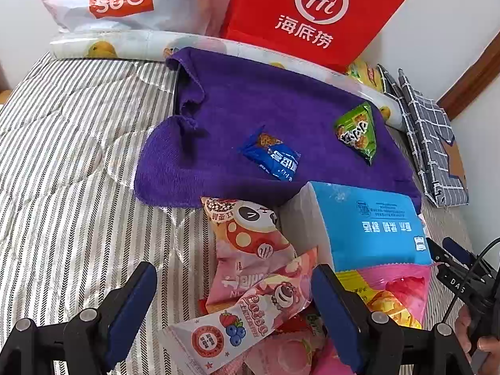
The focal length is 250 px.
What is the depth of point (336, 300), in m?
0.083
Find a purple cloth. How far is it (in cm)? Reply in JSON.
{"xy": [199, 143], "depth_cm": 24.0}
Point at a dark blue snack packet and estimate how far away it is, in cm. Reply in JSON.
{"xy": [261, 147], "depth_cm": 24.3}
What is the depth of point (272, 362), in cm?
13.7
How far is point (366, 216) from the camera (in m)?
0.186
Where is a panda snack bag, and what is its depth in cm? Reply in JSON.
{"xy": [250, 246], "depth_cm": 15.8}
